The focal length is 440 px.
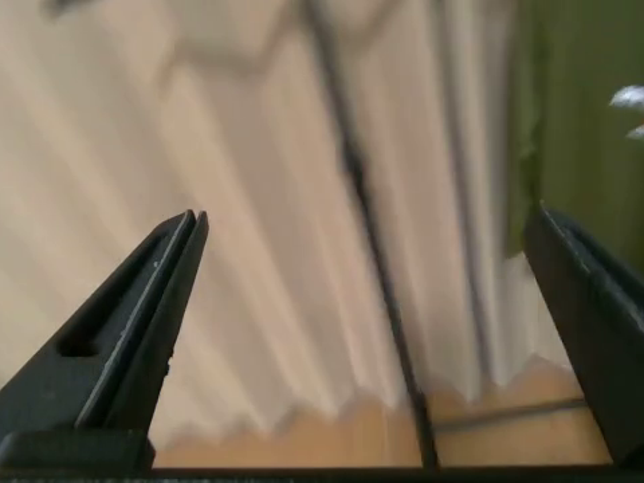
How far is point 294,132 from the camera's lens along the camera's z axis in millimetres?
834

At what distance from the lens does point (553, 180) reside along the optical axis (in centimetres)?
76.0

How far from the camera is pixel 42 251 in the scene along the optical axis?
1015 mm

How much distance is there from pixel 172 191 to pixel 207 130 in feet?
0.682

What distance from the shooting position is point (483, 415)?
3.810 ft

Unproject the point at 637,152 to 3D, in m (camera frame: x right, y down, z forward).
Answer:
(0.456, -0.129, 0.626)

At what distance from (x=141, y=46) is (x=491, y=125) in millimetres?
613

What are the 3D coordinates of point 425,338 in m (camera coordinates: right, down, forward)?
(0.276, 0.264, 1.183)

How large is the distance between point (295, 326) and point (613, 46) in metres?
0.820

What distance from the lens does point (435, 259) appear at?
0.963 m

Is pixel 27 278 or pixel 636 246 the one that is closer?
pixel 636 246

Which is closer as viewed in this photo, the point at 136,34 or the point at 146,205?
the point at 136,34

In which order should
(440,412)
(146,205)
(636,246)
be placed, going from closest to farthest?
(636,246), (146,205), (440,412)

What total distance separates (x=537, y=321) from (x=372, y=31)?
81.0 centimetres

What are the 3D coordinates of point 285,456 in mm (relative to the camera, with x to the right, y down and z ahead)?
(-111, 623, 1264)

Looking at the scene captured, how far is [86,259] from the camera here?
1.029 meters

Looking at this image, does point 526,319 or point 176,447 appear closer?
point 526,319

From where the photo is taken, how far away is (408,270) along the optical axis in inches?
40.98

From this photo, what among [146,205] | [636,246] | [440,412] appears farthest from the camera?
[440,412]

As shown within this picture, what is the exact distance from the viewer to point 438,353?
3.878 ft

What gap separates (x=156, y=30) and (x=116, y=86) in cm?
15.7

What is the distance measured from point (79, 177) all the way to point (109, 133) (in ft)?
0.440

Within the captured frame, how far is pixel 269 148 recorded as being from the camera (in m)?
0.836
